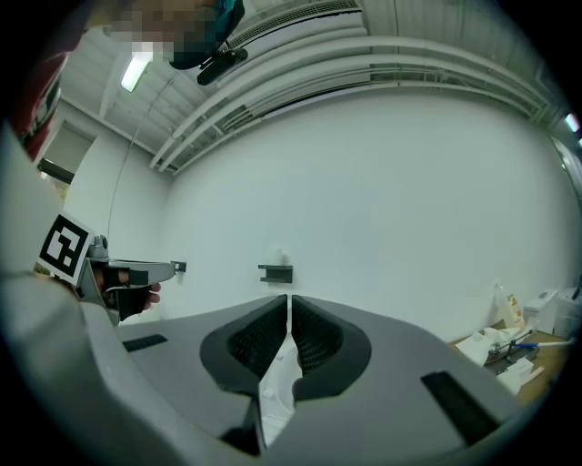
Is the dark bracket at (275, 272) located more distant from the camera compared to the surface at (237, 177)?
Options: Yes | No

No

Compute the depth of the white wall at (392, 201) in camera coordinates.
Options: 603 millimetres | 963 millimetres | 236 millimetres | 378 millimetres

603 millimetres

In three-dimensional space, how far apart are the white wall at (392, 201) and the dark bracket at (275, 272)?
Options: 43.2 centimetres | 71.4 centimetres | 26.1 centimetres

71.4 centimetres

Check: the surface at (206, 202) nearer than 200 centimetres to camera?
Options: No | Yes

Yes

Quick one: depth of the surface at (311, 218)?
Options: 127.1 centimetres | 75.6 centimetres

75.6 centimetres

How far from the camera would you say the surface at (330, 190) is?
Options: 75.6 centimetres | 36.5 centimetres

75.6 centimetres

